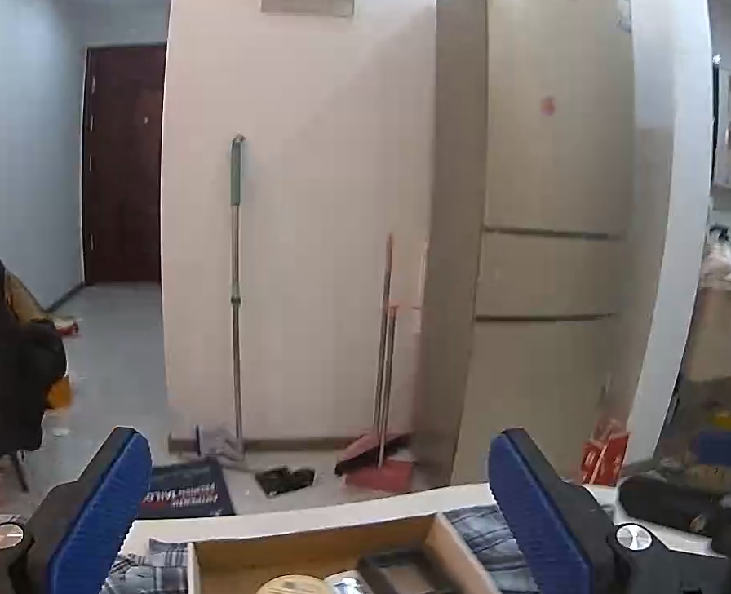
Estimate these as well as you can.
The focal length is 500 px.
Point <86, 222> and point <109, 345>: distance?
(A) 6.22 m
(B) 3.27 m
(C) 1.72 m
C

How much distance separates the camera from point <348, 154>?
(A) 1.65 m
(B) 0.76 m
A

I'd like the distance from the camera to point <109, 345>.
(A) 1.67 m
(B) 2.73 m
B

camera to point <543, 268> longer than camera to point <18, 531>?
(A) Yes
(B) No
A

